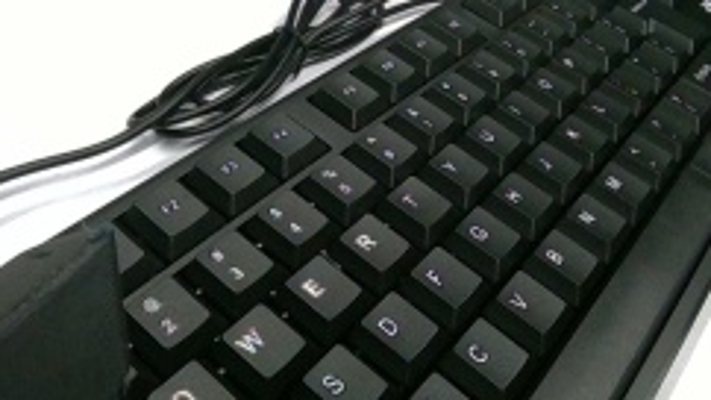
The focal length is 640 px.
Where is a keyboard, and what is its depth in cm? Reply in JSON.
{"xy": [421, 260], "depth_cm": 16.5}
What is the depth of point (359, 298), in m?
0.149
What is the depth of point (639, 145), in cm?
20.3
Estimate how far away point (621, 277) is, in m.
0.168
